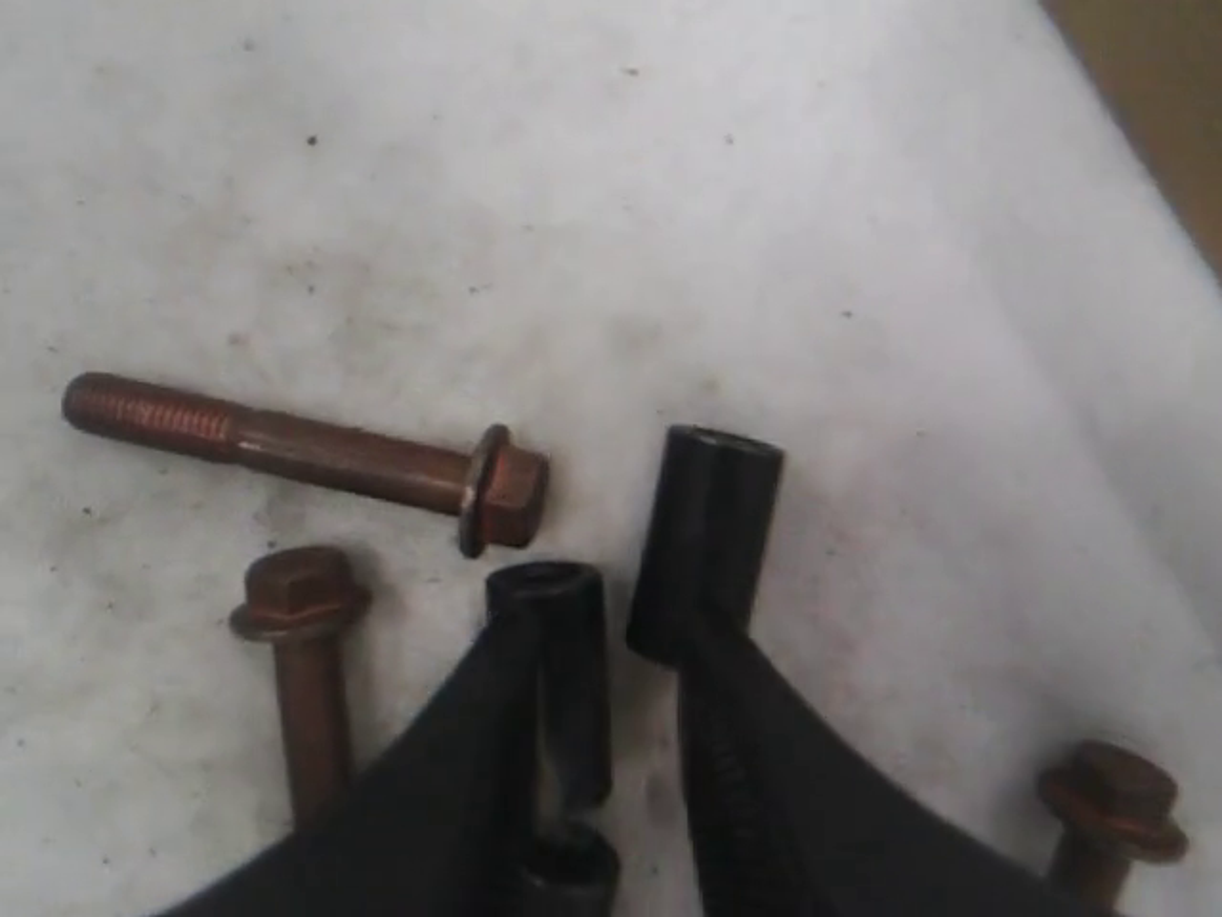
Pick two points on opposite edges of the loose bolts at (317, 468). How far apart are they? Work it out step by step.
Physical span ≈ 6.4 cm
Opposite edges: (137, 444), (545, 500)
Apparent span = √((545 - 137)² + (500 - 444)²) = 412 px
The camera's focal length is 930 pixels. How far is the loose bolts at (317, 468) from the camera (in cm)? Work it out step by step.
Depth = focal length · physical span / apparent span = 930 · 6.4 / 412 = 14.4 cm
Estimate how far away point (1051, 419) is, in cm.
14.7
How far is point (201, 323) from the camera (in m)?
0.149
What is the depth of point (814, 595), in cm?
15.0
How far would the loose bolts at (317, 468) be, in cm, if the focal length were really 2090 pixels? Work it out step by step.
Depth = focal length · physical span / apparent span = 2090 · 6.4 / 412 = 32.5 cm
